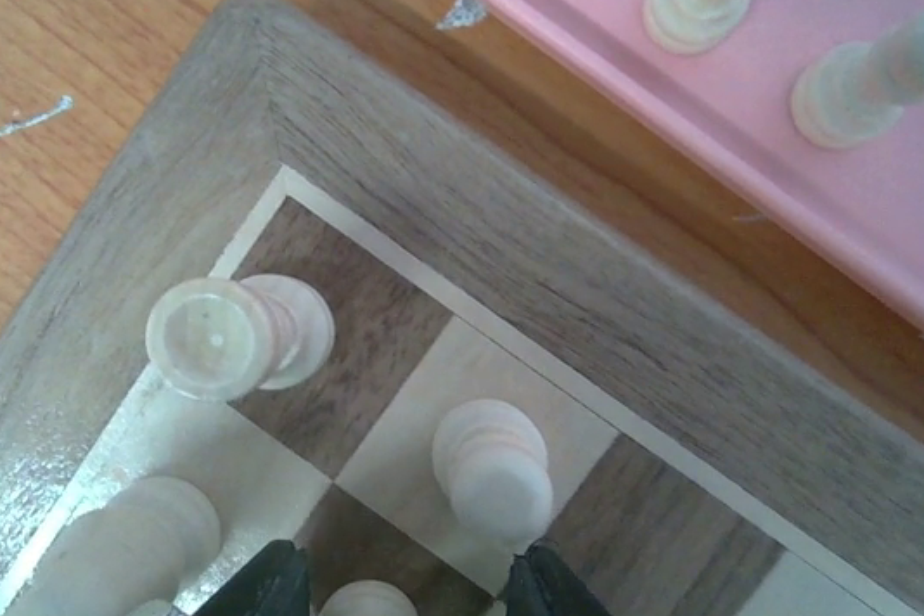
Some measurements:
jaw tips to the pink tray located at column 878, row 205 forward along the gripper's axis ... 2 in
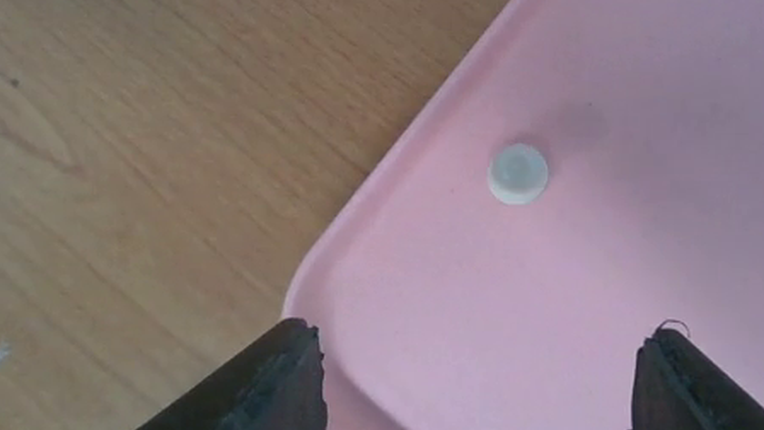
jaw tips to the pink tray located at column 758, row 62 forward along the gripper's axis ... 4 in
